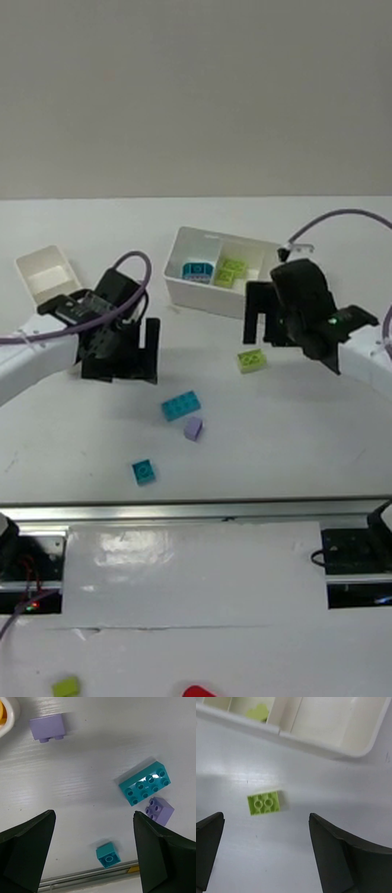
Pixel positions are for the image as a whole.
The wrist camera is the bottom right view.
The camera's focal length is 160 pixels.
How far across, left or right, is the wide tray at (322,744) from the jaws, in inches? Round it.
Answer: Right: 2 inches
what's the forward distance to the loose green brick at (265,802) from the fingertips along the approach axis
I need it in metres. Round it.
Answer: 0.07 metres
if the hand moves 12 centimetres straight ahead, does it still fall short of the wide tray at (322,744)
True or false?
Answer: False
